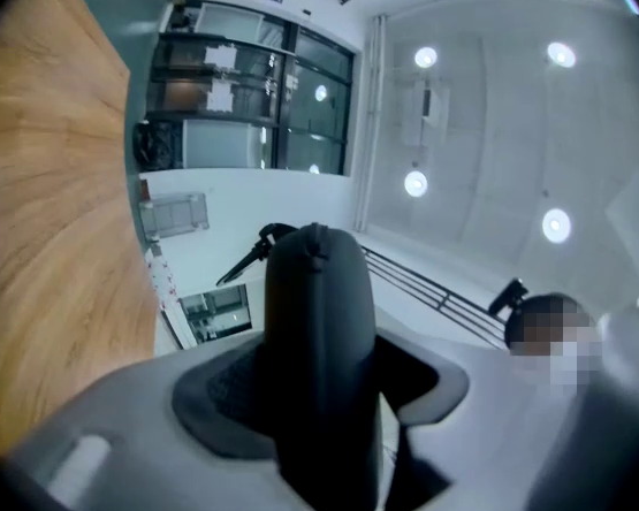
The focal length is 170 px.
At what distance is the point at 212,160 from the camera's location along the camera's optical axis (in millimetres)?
2543

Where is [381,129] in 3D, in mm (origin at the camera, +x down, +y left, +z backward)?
(-3201, -1605, -3662)

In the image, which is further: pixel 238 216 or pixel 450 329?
pixel 238 216

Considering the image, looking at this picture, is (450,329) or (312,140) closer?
(450,329)

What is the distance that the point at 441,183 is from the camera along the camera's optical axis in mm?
3070

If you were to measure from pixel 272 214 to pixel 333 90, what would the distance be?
3417mm

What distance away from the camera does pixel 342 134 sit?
3831mm

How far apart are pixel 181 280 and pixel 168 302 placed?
45.9cm

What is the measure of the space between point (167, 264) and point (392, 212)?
488.8 cm

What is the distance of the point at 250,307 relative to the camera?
4182 millimetres

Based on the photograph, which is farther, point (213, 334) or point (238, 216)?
point (213, 334)

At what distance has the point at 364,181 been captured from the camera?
4.13m

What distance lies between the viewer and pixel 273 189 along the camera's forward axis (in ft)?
10.32

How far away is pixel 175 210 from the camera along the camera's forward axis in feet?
7.16

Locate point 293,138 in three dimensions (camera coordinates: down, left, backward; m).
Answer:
(-2.496, 0.563, -3.224)

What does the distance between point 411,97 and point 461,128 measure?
4.535 ft

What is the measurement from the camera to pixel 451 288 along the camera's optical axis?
2.29 meters

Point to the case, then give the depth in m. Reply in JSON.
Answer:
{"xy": [318, 335], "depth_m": 0.100}
